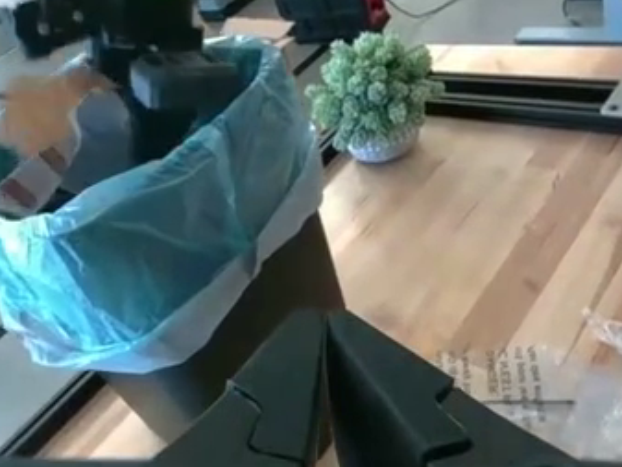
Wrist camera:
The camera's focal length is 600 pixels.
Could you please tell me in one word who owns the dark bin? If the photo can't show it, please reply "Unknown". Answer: Unknown
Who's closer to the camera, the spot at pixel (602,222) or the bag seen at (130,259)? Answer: the bag seen at (130,259)
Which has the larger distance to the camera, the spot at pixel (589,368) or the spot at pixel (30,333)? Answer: the spot at pixel (589,368)
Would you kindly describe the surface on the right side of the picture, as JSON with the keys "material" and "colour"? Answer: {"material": "wood", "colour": "light brown"}
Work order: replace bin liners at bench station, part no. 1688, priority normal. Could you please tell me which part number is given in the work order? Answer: The part number given is 1688.
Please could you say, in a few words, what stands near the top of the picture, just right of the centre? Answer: A small potted green plant
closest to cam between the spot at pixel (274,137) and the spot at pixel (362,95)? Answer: the spot at pixel (274,137)
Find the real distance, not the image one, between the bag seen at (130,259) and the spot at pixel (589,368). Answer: about 35.3 centimeters
